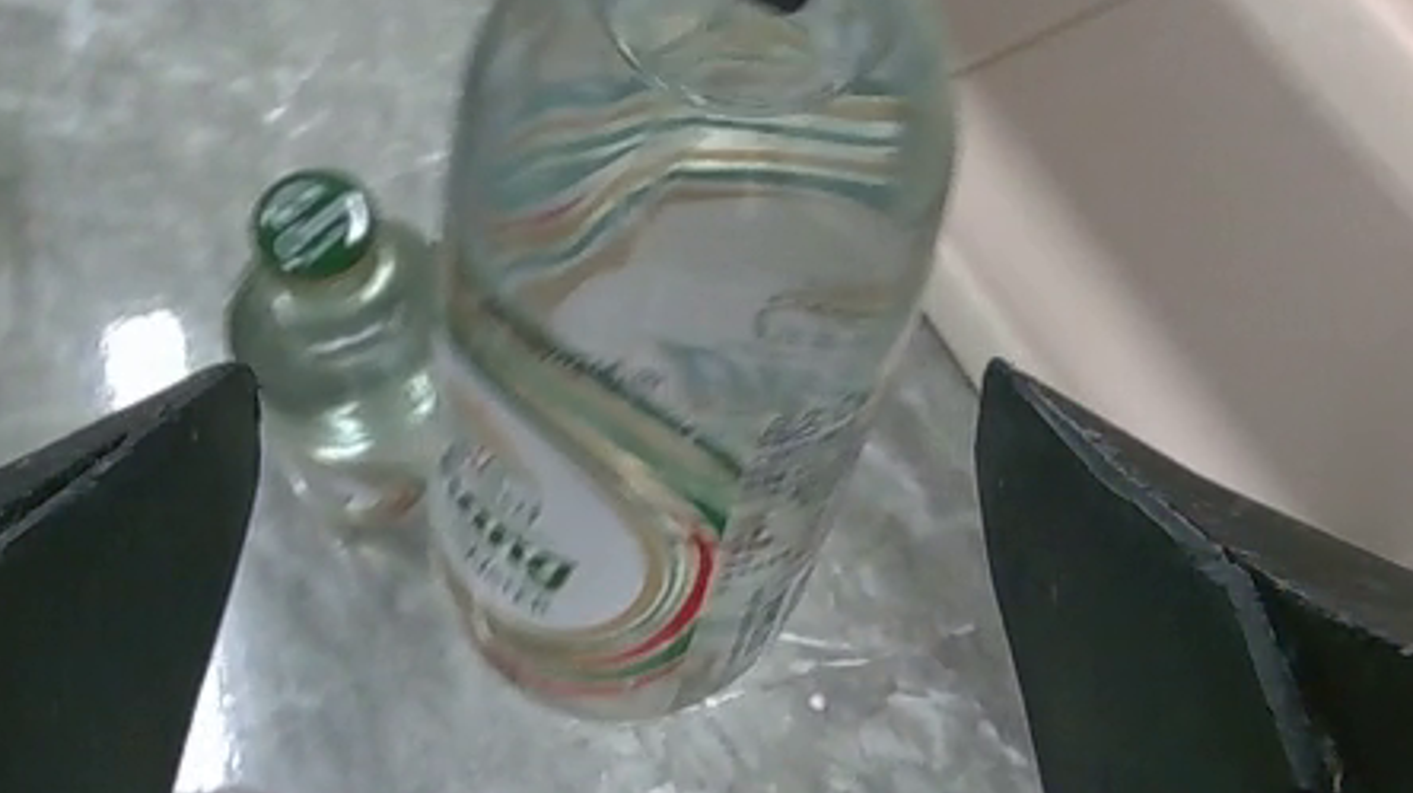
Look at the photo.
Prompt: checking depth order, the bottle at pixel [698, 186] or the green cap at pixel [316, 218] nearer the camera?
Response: the bottle

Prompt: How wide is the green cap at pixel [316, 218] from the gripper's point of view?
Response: 2.7 cm

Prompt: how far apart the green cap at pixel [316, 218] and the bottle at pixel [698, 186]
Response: 15.9 cm

